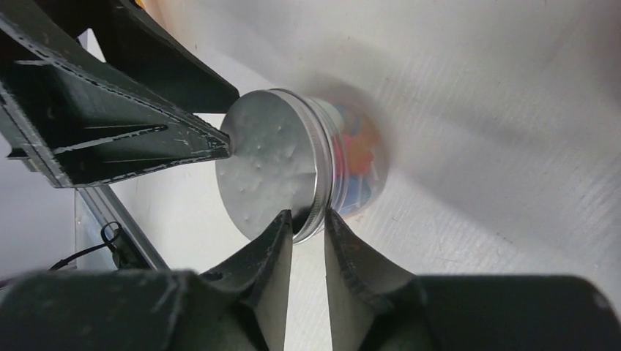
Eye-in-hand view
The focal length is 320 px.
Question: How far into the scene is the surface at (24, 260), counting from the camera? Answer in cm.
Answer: 62.4 cm

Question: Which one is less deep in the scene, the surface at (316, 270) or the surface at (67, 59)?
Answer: the surface at (67, 59)

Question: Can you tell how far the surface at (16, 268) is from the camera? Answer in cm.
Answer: 61.7 cm

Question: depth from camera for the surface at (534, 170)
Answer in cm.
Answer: 14.8 cm

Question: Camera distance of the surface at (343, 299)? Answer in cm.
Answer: 6.3 cm

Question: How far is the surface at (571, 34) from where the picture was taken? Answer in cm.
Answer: 13.3 cm

